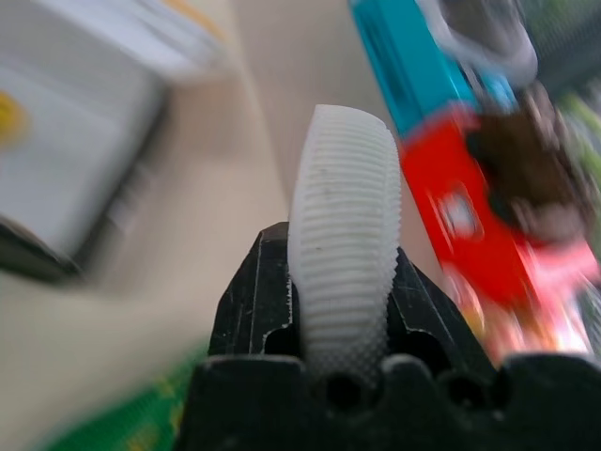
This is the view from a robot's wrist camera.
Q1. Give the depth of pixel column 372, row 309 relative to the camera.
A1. 2.4 inches

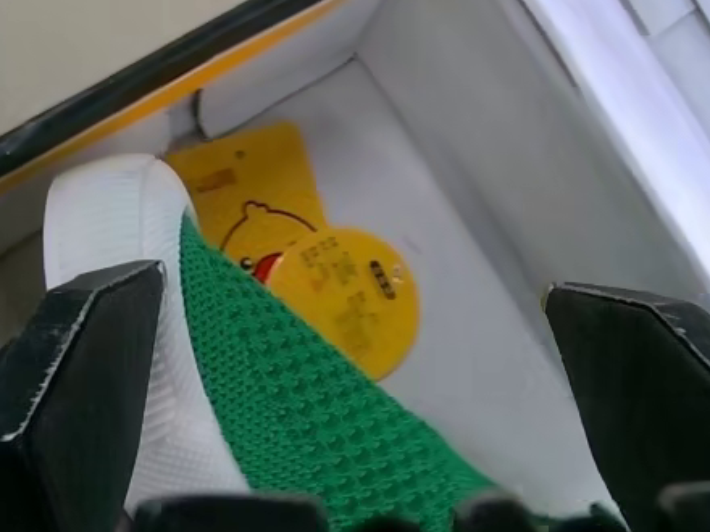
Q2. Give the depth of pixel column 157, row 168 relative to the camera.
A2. 4.7 inches

